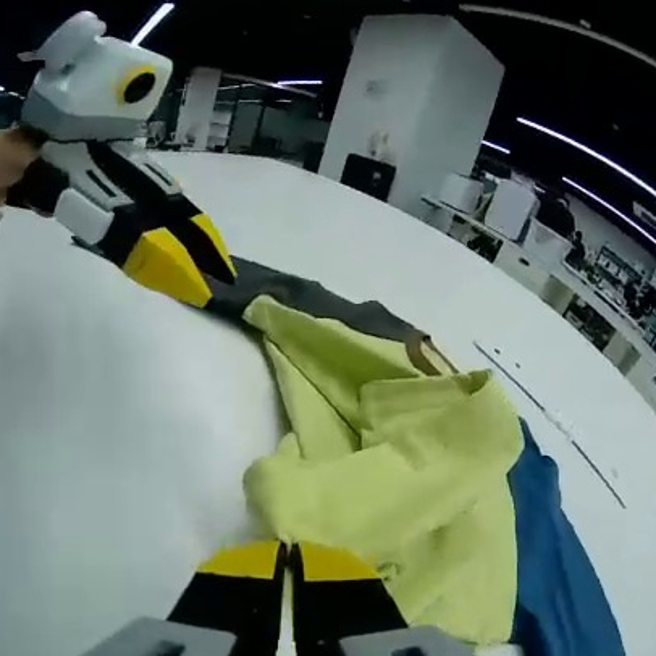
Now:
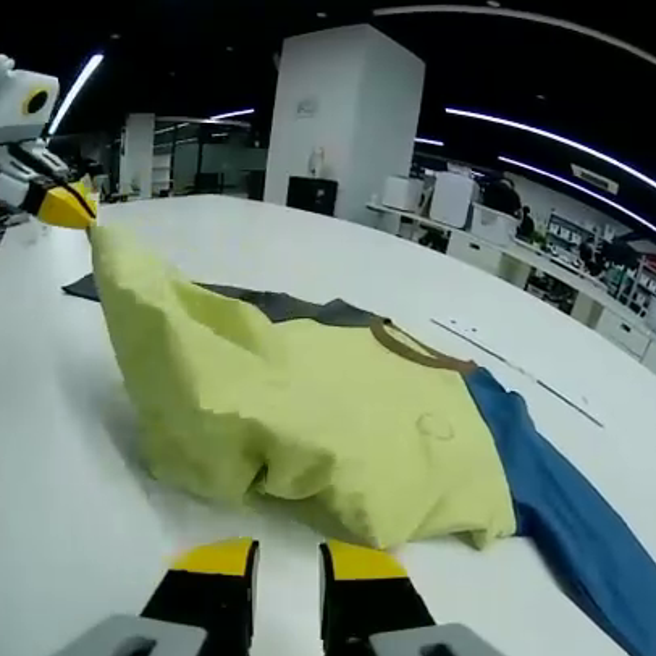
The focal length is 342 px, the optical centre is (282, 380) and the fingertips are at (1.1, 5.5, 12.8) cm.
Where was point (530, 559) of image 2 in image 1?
out of view
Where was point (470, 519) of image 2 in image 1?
[465, 626]
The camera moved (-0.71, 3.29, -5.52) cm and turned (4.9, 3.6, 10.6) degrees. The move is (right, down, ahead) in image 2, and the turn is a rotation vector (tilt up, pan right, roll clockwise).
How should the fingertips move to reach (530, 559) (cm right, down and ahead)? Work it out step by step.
Match in image 1: out of view, so can't triangulate
Depth by eye ≈ 15.9 cm
Right of the camera ≈ 16.5 cm
Down from the camera ≈ 12.0 cm
Offset = (right, down, depth) − fingertips = (16.5, 12.0, 15.9) − (1.1, 5.5, 12.8) = (15.4, 6.5, 3.1) cm
Between the fingers? no
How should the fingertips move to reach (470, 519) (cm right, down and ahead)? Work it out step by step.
Match in image 1: (465, 626)
Lens distortion: too large to triangulate
Depth by eye ≈ 17.5 cm
Right of the camera ≈ 11.6 cm
Down from the camera ≈ 8.6 cm
Offset = (right, down, depth) − fingertips = (11.6, 8.6, 17.5) − (1.1, 5.5, 12.8) = (10.5, 3.1, 4.7) cm
Between the fingers? no
